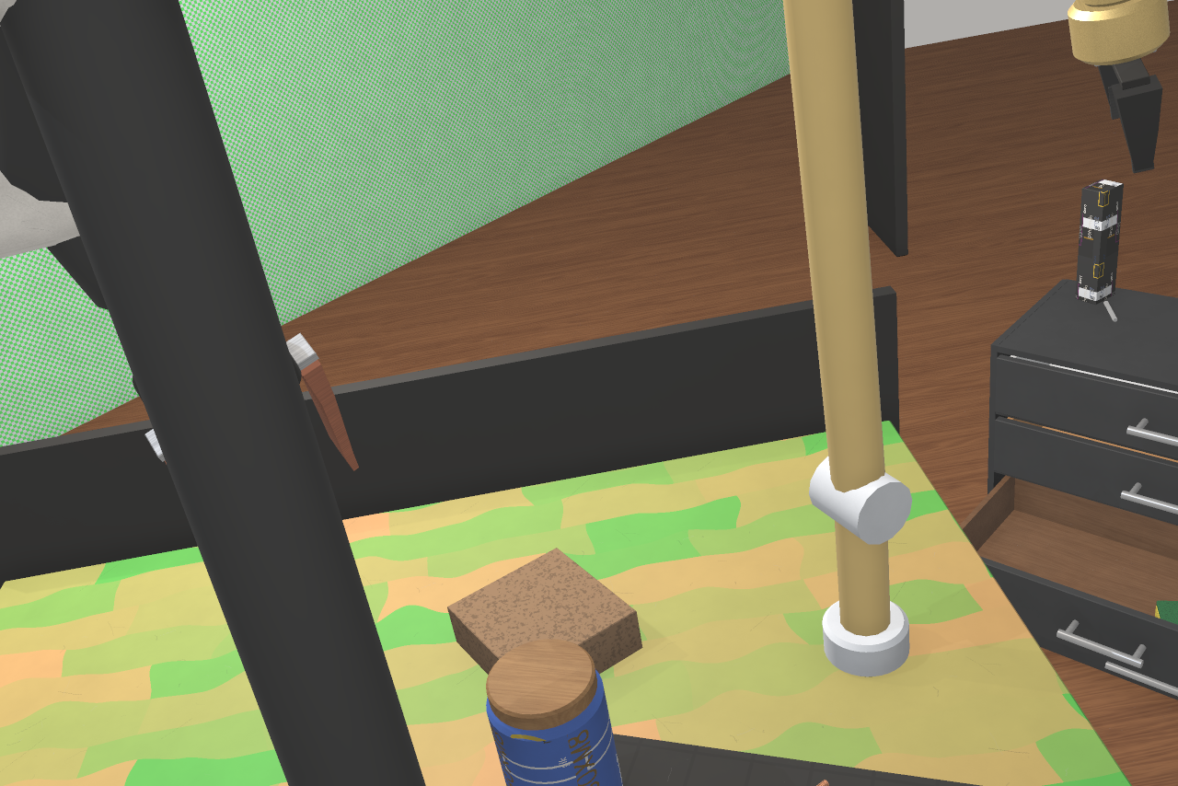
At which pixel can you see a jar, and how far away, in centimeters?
(551, 717), 76.4 centimeters

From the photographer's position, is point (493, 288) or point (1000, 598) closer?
point (1000, 598)

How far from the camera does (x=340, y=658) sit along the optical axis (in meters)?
0.395

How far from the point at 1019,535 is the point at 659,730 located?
0.972m

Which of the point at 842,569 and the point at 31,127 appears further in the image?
the point at 842,569

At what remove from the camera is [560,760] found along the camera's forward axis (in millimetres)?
779

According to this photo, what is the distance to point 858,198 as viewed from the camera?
2.461ft

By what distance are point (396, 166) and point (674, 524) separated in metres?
2.621

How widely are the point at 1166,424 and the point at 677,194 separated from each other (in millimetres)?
2531

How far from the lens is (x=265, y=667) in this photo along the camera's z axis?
1.283ft

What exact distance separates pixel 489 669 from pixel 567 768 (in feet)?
0.769

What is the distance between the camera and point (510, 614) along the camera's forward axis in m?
1.016

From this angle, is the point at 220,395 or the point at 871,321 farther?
the point at 871,321

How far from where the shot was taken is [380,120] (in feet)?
11.375

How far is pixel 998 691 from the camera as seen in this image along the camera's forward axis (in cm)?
90.8

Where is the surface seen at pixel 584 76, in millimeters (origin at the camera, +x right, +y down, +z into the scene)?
(-15, -1136, 4058)

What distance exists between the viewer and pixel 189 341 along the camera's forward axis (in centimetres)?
34.0

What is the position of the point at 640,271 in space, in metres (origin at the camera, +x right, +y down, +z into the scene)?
(0.151, -0.359, 3.328)
